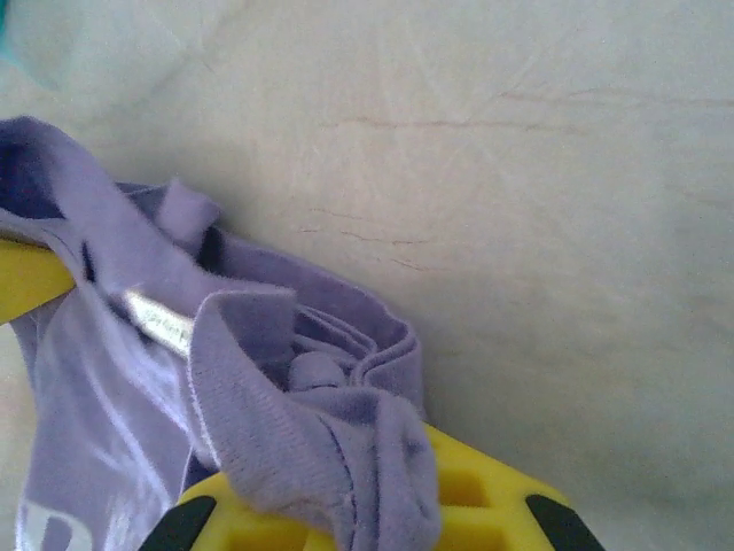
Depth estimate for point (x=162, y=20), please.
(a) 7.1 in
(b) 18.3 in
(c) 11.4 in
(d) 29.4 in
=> a
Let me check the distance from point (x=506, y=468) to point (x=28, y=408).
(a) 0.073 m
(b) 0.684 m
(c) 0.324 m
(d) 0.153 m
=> c
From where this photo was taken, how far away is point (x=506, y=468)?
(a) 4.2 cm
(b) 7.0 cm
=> b
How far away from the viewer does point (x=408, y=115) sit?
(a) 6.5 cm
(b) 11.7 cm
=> b
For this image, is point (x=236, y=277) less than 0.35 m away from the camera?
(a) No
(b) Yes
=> b
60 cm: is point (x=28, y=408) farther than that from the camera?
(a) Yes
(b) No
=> b
